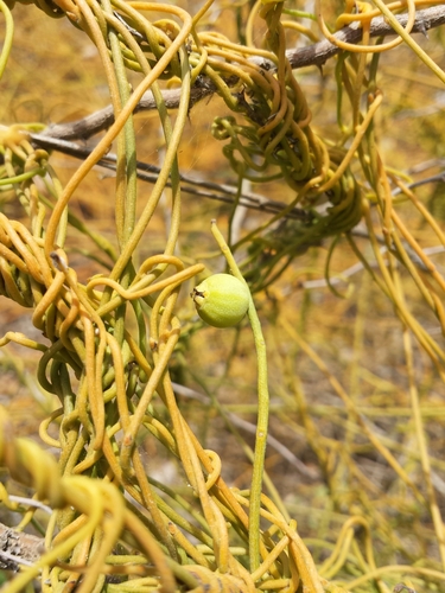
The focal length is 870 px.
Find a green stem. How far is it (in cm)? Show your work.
Location: (261, 413)
Endpoints: (214, 221), (259, 565)
Apparent size = sqrt((259 - 214)^2 + (565 - 221)^2) = 347 px
True size: about 4.1 cm
Distance from the camera = focal length * true size / apparent size = 870 * 4.1 / 347 = 10.3 cm
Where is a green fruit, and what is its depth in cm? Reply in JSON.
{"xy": [221, 300], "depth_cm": 10.3}
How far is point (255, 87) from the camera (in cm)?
12.4
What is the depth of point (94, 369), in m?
0.098
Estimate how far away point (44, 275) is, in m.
0.100
